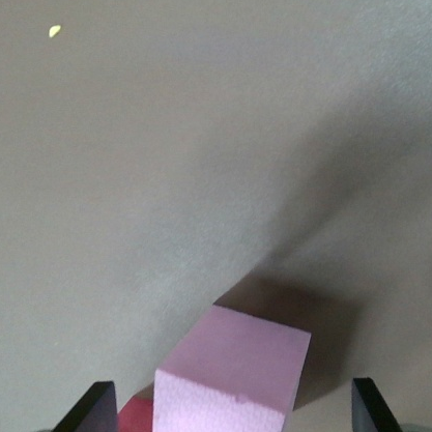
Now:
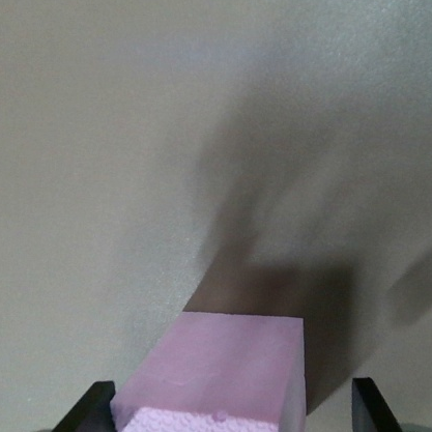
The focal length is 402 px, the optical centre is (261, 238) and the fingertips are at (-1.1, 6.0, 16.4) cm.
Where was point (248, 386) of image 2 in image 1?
[265, 378]
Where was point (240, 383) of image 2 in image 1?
[259, 375]
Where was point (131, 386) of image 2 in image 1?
[171, 361]
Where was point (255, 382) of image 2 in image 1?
[270, 377]
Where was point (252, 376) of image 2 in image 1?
[268, 371]
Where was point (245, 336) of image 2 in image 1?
[264, 337]
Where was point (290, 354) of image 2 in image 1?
[298, 361]
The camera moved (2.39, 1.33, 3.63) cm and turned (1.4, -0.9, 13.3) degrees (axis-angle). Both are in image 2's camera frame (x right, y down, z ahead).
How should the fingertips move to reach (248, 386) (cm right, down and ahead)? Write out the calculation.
Same point in image 1: (265, 378)
Lens distortion: small
Without the rotation = (265, 378) rotated by (-1.4, 0.9, -13.3) degrees = (305, 384)
Shift in x = 305 - 248 = 57 px
Pixels from centre = 305 - 261 = 44 px
Depth = (focal length * move right - pixels from centre * move ahead) / shift = (402 * 2.39 - 44 * 3.63) / 57 = (960.78 - 159.72) / 57 = 801.06 / 57 = 14.1 cm
Right of the camera = (x - centre x) * depth / focal length = (248 - 261) * 14.1 / 402 = -0.5 cm
Down from the camera = (y - centre y) * depth / focal length = (386 - 238) * 14.1 / 402 = 5.2 cm
Offset = (right, down, depth) - fingertips = (-0.5, 5.2, 14.1) - (-1.1, 6.0, 16.4) = (0.6, -0.8, -2.3) cm
Between the fingers? maybe
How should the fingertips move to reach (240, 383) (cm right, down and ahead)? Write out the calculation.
Same point in image 1: (259, 375)
Lens distortion: small
Without the rotation = (259, 375) rotated by (-1.4, 0.9, -13.3) degrees = (298, 382)
Shift in x = 298 - 240 = 58 px
Pixels from centre = 298 - 261 = 37 px
Depth = (focal length * move right - pixels from centre * move ahead) / shift = (402 * 2.39 - 37 * 3.63) / 58 = (960.78 - 134.31) / 58 = 826.47 / 58 = 14.2 cm
Right of the camera = (x - centre x) * depth / focal length = (240 - 261) * 14.2 / 402 = -0.7 cm
Down from the camera = (y - centre y) * depth / focal length = (383 - 238) * 14.2 / 402 = 5.1 cm
Offset = (right, down, depth) - fingertips = (-0.7, 5.1, 14.2) - (-1.1, 6.0, 16.4) = (0.4, -0.9, -2.2) cm
Between the fingers? maybe
